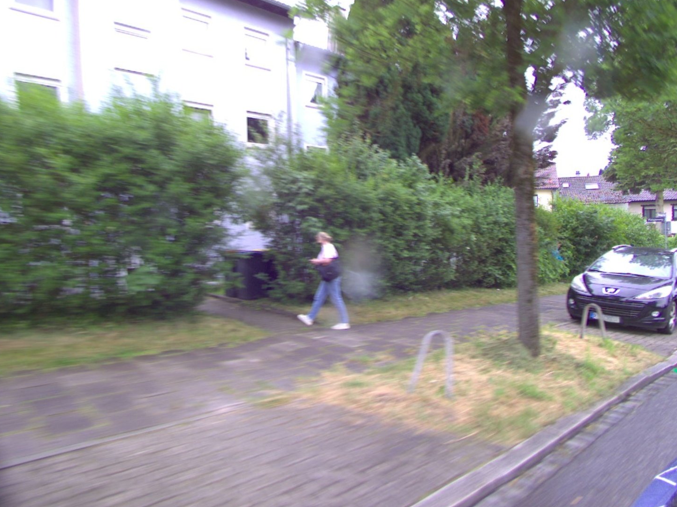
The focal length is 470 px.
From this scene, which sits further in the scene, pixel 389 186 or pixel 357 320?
pixel 389 186

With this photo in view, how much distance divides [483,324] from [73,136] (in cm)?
700

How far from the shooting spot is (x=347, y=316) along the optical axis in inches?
310

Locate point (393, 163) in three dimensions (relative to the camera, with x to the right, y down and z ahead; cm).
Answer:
(123, -197, 1063)

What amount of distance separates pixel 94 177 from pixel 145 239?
3.89ft

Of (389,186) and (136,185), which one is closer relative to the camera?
(136,185)

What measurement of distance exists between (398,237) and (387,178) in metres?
1.31

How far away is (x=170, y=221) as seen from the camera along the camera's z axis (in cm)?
737

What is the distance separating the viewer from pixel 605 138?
1687 centimetres

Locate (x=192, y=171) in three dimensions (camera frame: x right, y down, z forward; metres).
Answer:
(-2.36, -1.27, 7.33)

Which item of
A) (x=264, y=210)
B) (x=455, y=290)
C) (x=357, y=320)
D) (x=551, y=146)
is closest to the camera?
(x=357, y=320)

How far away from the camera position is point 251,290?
33.4 feet

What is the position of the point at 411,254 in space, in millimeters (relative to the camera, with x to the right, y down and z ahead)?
(1633, 10, 10685)

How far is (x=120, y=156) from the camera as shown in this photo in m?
6.14

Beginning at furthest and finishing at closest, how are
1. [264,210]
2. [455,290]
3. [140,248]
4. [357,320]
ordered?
[455,290]
[264,210]
[357,320]
[140,248]

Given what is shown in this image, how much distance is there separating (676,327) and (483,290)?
4.84 meters

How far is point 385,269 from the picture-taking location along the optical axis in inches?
437

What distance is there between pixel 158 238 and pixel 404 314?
5.10 metres

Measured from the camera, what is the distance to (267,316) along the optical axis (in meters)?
8.59

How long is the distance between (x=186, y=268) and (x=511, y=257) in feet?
34.1

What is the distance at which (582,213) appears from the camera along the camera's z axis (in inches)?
764

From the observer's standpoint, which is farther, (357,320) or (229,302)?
(229,302)

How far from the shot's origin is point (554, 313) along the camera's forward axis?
400 inches
